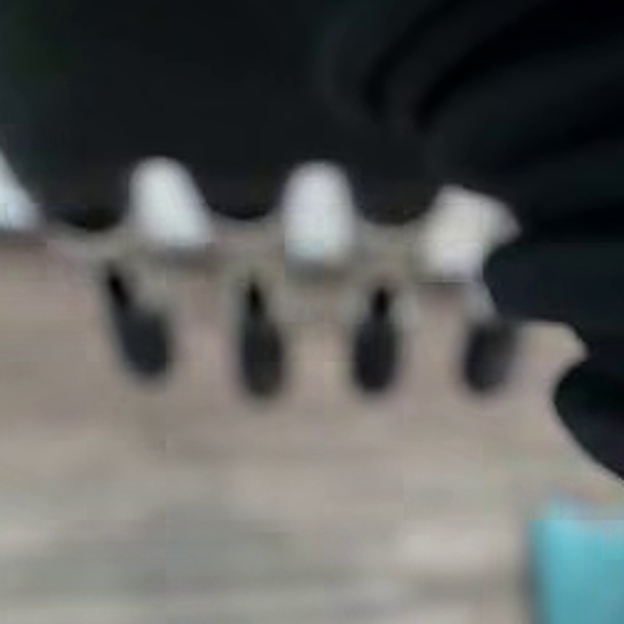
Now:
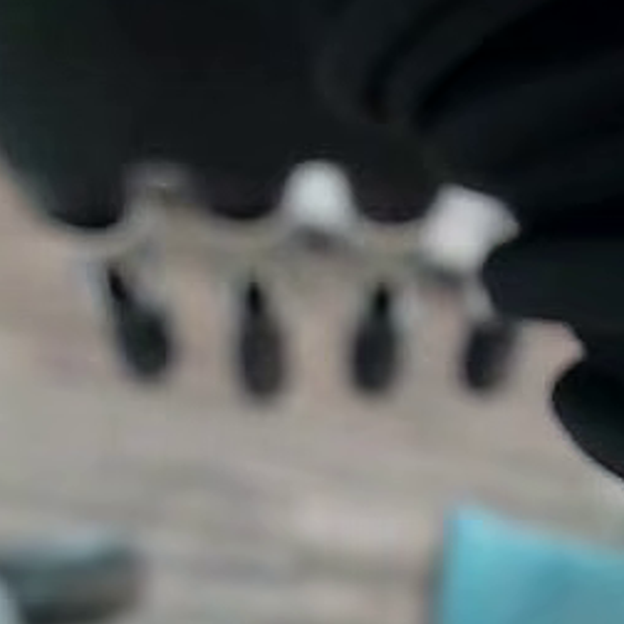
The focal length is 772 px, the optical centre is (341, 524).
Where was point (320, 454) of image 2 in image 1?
[406, 486]
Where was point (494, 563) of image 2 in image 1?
[580, 557]
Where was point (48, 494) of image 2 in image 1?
[177, 577]
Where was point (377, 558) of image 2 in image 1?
[476, 574]
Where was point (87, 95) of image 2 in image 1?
on the gripper
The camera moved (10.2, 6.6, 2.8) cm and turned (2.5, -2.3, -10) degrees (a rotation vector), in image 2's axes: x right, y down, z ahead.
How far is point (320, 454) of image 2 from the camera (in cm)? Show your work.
Same point in image 1: (406, 486)
Lens distortion: small
With the camera's turn undone = (406, 486) rotated by (-2.5, 2.3, 10) degrees = (440, 534)
Disparity in x = 440 - 320 = 120 px
Pixels from centre = 440 - 341 = 99 px
Depth = (focal length * move right - pixels from centre * move ahead) / disparity = (772 * 10.2 - 99 * 2.8) / 120 = (7874.4 - 277.2) / 120 = 7597.2 / 120 = 63.3 cm
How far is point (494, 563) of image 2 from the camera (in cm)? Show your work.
Same point in image 1: (580, 557)
Lens distortion: small
With the camera's turn undone = (580, 557) rotated by (-2.5, 2.3, 10) degrees = (603, 636)
Disparity in x = 603 - 494 = 109 px
Pixels from centre = 603 - 341 = 262 px
Depth = (focal length * move right - pixels from centre * move ahead) / disparity = (772 * 10.2 - 262 * 2.8) / 109 = (7874.4 - 733.6) / 109 = 7140.8 / 109 = 65.5 cm
